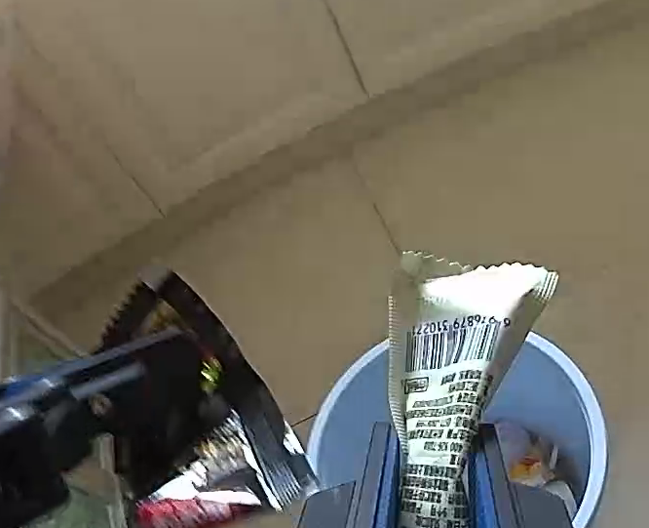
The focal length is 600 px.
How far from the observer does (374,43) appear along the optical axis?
96.8cm

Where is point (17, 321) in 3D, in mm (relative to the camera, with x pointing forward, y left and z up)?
(704, 401, -68)

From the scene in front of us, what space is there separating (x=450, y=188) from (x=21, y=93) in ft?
2.351

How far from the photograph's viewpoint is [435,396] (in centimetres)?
11.5

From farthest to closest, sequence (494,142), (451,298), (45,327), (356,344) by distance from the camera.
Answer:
(494,142)
(356,344)
(45,327)
(451,298)

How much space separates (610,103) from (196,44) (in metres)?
0.702

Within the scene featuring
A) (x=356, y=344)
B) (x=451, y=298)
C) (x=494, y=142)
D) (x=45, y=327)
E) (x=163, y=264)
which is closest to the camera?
(x=451, y=298)

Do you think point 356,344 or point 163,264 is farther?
point 163,264

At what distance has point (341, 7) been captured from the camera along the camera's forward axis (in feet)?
2.969

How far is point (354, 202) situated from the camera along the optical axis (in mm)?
1027

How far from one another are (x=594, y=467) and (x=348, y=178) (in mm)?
760

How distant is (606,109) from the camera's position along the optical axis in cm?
93.8

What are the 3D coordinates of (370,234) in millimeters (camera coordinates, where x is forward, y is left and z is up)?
(969, -74, 47)

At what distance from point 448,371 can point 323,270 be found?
0.849 metres

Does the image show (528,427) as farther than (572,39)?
No

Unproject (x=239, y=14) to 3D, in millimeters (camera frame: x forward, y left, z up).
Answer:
(870, 142, 382)

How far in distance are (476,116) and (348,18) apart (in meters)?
0.297

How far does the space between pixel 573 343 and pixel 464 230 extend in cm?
25.7

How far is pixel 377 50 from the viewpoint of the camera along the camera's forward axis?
978mm

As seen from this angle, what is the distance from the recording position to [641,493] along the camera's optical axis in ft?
1.911

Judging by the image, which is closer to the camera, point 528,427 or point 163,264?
point 528,427

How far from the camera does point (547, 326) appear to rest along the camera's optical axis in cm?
75.7

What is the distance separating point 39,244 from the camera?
1045mm
